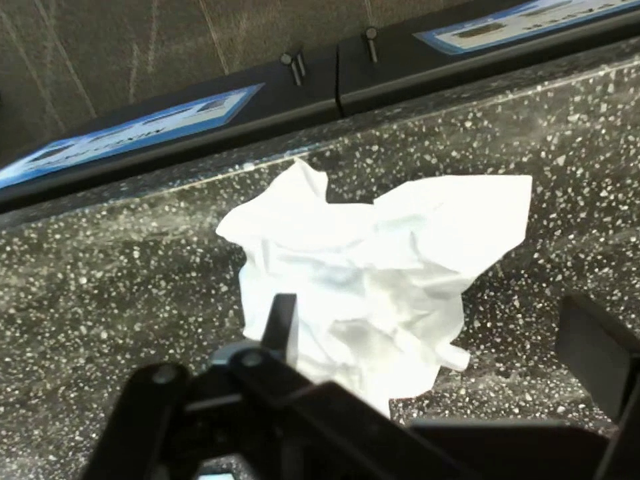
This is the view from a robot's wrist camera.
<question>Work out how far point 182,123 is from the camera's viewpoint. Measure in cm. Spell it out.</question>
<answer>forty-seven centimetres</answer>
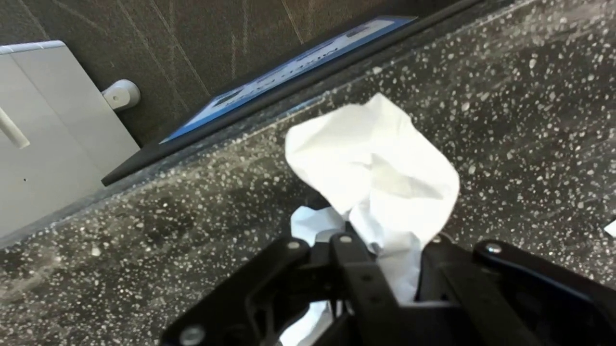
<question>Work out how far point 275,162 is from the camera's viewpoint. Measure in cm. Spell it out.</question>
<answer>seventeen centimetres</answer>
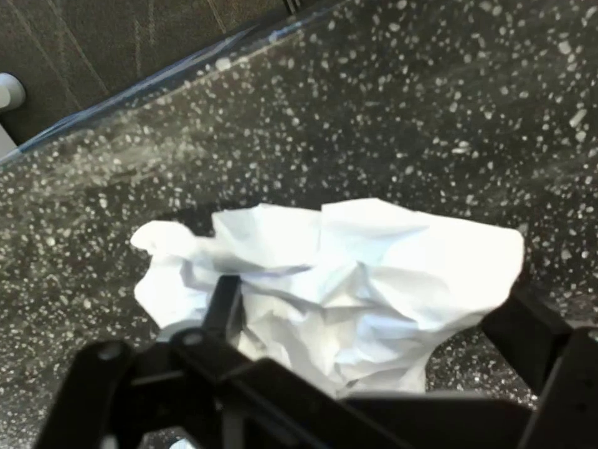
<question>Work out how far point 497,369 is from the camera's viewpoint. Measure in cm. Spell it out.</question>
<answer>nineteen centimetres</answer>
